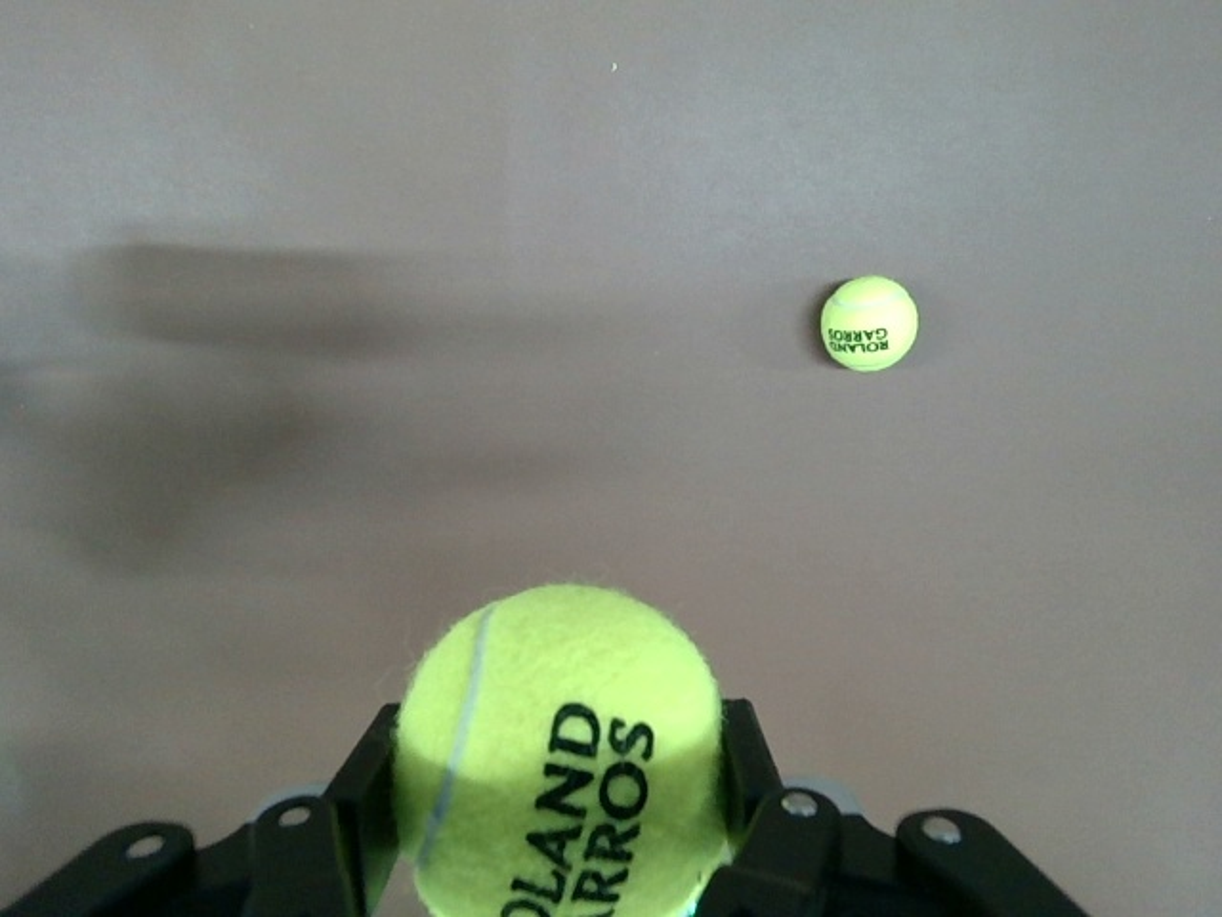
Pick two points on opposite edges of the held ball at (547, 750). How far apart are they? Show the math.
True size ≈ 6.1 cm
Edges: (392, 750), (720, 750)
Size in pixels = 720 − 392 = 328 px
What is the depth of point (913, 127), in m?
0.535
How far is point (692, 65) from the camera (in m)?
0.529
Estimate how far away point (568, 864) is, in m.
0.124
